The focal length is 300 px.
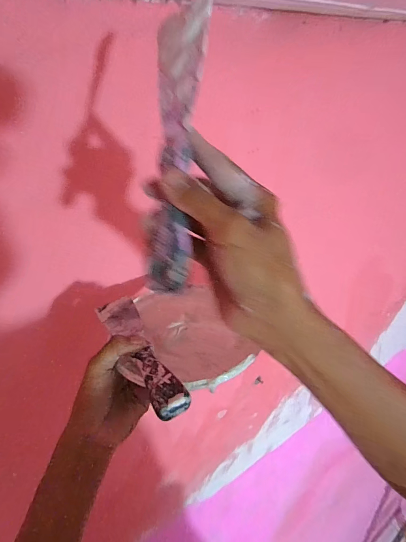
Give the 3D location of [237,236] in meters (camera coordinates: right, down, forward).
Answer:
(0.018, -0.020, 0.165)

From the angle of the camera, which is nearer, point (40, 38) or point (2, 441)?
point (40, 38)

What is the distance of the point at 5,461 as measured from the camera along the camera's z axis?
1.427ft

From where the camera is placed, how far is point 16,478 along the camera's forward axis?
43.9 centimetres

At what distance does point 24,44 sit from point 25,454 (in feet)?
1.718

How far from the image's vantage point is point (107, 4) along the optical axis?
30.1cm

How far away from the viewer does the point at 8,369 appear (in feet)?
1.369

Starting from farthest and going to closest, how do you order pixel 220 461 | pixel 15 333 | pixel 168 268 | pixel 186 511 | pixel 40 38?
pixel 186 511 > pixel 220 461 > pixel 15 333 > pixel 40 38 > pixel 168 268

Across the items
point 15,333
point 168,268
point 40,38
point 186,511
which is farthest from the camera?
point 186,511

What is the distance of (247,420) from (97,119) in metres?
0.808

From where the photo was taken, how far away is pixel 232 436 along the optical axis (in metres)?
0.842

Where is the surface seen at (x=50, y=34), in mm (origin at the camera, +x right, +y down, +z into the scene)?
(-167, -258, 290)

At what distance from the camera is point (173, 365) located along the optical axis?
0.333m

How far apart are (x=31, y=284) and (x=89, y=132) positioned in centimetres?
21.3

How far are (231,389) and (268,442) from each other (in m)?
0.356

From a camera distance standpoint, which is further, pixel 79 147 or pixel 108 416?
pixel 79 147

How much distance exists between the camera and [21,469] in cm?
44.3

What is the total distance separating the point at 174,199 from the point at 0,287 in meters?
0.312

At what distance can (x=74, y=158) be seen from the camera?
14.04 inches

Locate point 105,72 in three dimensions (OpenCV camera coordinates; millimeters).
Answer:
(-118, -239, 330)

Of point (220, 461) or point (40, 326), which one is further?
point (220, 461)

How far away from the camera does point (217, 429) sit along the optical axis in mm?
782

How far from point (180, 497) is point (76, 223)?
750 millimetres
